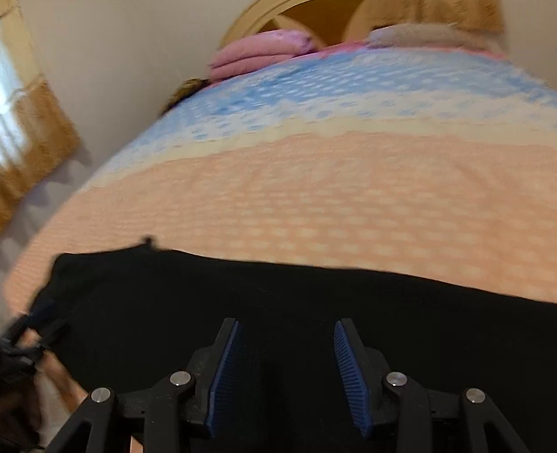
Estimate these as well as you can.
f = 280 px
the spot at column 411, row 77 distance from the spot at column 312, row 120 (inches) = 13.8
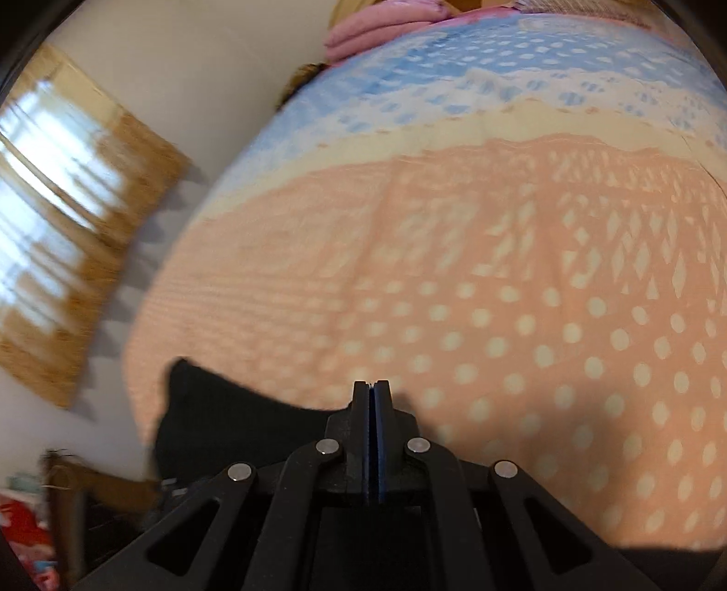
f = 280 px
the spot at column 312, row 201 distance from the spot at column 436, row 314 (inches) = 8.2
